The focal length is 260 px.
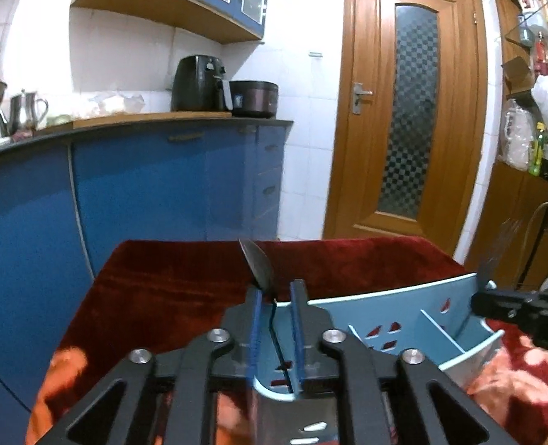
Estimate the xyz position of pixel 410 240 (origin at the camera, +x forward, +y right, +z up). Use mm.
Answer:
(442, 260, -35)

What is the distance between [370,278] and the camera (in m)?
0.337

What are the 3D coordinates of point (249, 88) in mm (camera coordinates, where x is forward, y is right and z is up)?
(1180, -130, 686)

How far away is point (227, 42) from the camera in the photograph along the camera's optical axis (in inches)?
52.80

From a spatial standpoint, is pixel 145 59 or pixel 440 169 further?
pixel 440 169

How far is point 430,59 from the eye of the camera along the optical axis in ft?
3.261

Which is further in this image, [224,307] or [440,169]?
[440,169]

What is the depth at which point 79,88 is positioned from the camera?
68.0cm

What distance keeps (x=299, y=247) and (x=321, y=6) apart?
4.902ft

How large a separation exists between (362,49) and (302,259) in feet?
4.360

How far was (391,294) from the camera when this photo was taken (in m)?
0.142

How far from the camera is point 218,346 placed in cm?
7.2

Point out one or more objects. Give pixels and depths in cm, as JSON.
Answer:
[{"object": "light blue compartmented utensil caddy", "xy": [429, 309], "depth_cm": 15.7}, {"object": "wooden door", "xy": [409, 102], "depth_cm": 113.9}, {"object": "dark spoon", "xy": [259, 268], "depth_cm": 11.4}]

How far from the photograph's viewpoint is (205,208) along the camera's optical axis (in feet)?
2.926

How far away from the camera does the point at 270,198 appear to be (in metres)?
1.462

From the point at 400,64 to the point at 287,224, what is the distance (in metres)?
1.211

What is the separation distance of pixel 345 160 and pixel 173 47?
1.148 m
